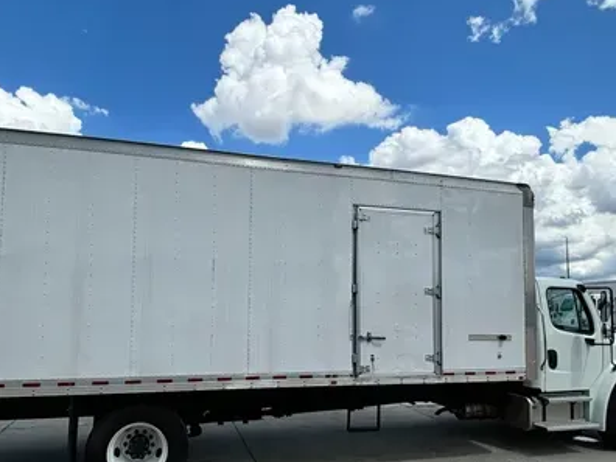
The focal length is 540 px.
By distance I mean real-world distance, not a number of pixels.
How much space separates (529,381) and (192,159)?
16.4ft

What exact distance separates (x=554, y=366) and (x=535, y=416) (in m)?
0.71

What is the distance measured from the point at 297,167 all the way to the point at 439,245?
6.26 ft

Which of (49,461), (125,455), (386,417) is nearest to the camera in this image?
(125,455)

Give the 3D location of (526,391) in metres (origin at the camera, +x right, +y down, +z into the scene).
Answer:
(2.81, 2.09, 7.04)

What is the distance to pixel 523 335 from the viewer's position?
6.72 m

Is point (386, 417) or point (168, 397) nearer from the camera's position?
point (168, 397)

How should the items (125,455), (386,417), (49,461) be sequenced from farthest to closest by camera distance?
1. (386,417)
2. (49,461)
3. (125,455)

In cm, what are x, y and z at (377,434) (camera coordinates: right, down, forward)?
(105, 311, 807)

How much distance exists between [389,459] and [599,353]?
3.18m

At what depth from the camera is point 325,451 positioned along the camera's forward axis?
7.00 m

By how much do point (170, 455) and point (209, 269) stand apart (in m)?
1.88

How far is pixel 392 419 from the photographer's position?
934 centimetres

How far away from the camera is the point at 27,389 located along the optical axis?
15.2 feet

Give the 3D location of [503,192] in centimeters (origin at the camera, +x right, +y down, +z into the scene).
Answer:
(237, -45, 689)

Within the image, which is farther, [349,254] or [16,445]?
[16,445]

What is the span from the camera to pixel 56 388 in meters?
4.71

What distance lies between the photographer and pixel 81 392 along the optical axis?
4775 mm

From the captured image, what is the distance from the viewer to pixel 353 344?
19.0ft

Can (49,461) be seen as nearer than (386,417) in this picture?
Yes

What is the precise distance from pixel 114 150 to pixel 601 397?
22.2ft

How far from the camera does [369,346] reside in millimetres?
5885

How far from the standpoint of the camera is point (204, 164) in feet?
18.0
